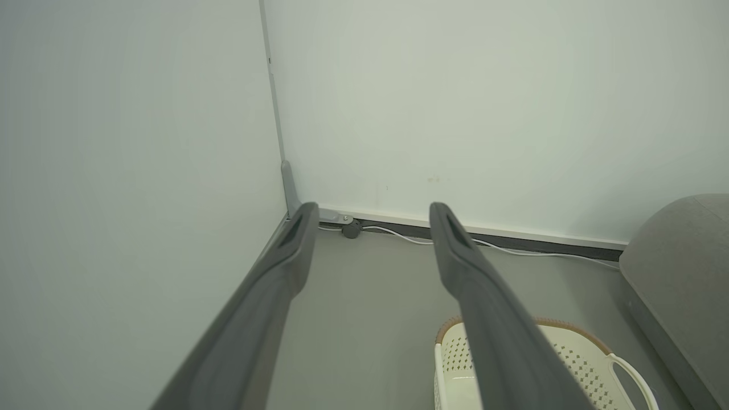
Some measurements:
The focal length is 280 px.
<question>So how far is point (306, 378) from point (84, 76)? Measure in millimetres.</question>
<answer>Around 519 millimetres</answer>
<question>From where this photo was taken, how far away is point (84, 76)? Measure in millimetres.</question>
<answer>Around 243 millimetres</answer>
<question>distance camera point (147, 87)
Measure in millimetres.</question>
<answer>Around 313 millimetres</answer>
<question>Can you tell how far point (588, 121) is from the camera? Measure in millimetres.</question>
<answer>Around 584 millimetres</answer>
